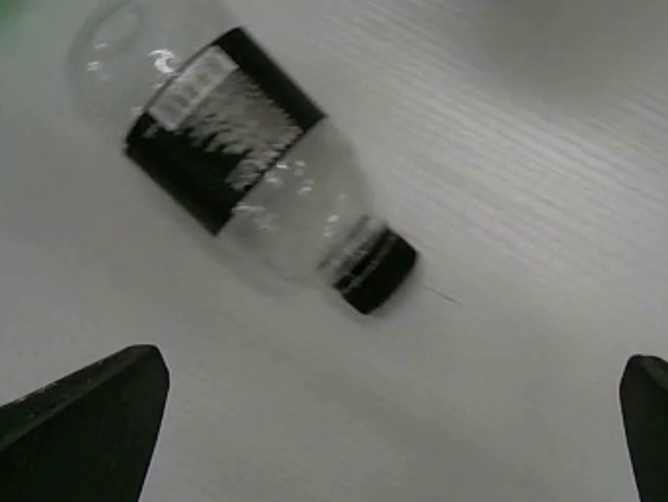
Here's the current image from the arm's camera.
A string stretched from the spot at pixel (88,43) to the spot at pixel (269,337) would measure 13 centimetres.
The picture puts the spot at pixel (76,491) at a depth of 12 centimetres.
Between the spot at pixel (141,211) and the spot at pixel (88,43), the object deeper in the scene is the spot at pixel (141,211).
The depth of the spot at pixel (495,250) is 30 centimetres.
